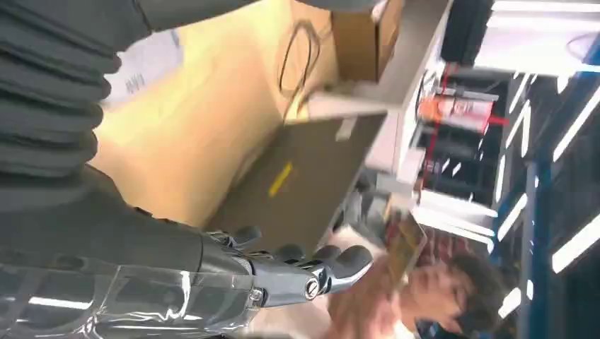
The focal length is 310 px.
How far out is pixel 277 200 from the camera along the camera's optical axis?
1.693 ft

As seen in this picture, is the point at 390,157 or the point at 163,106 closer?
the point at 163,106

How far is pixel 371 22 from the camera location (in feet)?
2.498

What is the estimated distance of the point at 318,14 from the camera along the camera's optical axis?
0.742 meters

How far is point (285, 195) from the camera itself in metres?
0.511

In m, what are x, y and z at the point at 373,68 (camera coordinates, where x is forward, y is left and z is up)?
(0.867, -0.209, 0.295)

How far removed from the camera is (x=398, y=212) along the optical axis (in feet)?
10.507

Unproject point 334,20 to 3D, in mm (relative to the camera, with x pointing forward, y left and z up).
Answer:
(798, -89, 398)

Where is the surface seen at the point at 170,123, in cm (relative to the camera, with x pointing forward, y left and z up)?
(42.2, 18.0, 6.7)

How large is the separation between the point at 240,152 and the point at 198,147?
11.7 cm

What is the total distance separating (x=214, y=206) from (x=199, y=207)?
42 mm

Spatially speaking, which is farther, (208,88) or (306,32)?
(306,32)

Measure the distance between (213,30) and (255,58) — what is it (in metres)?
0.120

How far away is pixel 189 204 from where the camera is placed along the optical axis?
1.636 feet

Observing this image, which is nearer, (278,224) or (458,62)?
(278,224)

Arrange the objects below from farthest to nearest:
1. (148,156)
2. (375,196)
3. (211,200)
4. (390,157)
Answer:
(375,196) > (390,157) > (211,200) > (148,156)

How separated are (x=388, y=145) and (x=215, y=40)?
0.503 meters

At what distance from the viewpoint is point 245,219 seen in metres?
0.514

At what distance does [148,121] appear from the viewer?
1.276ft

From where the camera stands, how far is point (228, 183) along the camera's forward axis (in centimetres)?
58.3

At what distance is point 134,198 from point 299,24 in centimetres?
49.9

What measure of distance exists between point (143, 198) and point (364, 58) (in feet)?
2.249

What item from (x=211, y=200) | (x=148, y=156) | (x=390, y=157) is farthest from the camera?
(x=390, y=157)
